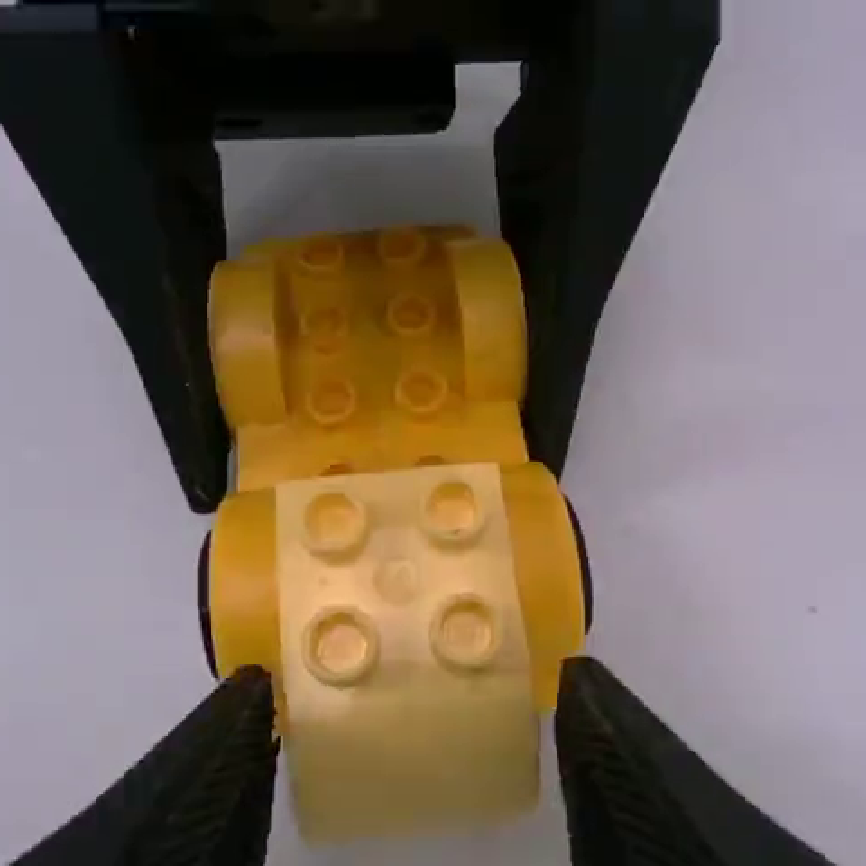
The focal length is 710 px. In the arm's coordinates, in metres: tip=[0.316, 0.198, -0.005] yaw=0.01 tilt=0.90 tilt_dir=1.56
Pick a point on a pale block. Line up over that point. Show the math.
Pale block: pixel (406, 576)
Where the gripper would land: (420, 700)
Offset right in the image ≈ -0.002 m
Offset up in the image ≈ 0.016 m
Image right, in the arm's axes = (cos(yaw), sin(yaw)) = (cos(0.01), sin(0.01)) = (1.000, 0.010)
Image up, in the arm's axes = (-sin(yaw), cos(yaw)) = (-0.010, 1.000)
Move = offset right * image right + offset up * image up = -0.002 * (1.000, 0.010) + 0.016 * (-0.010, 1.000) = (-0.002, 0.016) m
New position = tip + move = (0.316, 0.198) + (-0.002, 0.016) = (0.314, 0.214) m
Length of the move = sqrt((-0.002)^2 + 0.016^2) = 0.016 m
Lined up to begin with (within 0.02 m)? 0.016 < 0.02, so yes
